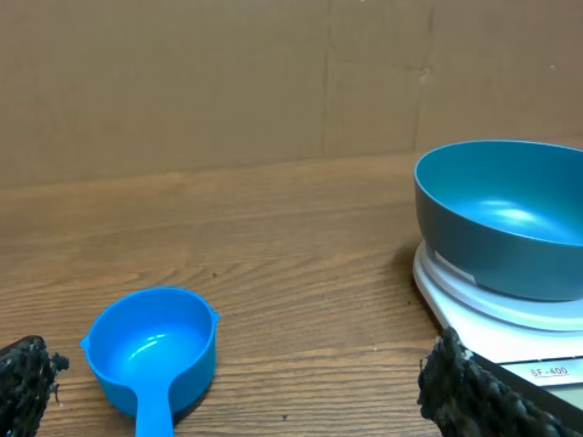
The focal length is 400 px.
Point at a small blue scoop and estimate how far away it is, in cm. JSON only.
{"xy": [148, 344], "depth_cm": 30.5}
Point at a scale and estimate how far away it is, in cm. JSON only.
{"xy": [558, 341], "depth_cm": 26.3}
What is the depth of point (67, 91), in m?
0.548
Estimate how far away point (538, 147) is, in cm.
34.5
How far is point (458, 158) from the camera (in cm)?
36.2
